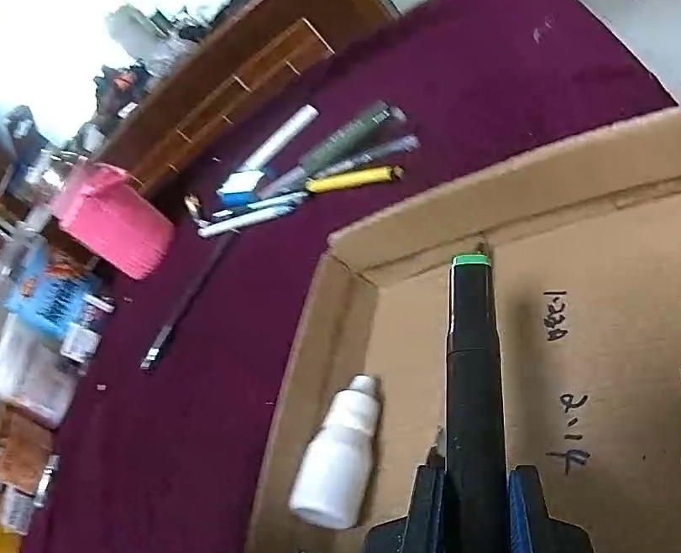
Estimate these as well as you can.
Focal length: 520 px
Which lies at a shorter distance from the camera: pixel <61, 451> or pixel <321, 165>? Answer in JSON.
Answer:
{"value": "pixel <321, 165>"}
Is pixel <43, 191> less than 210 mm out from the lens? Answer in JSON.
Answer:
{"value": false}
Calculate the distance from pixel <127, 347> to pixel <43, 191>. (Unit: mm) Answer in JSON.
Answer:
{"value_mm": 198}
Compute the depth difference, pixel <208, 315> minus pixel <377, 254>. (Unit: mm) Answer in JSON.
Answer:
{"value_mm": 150}
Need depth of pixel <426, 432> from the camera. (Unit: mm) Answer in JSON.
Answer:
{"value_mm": 191}
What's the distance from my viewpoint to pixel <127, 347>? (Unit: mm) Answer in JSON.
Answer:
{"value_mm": 489}
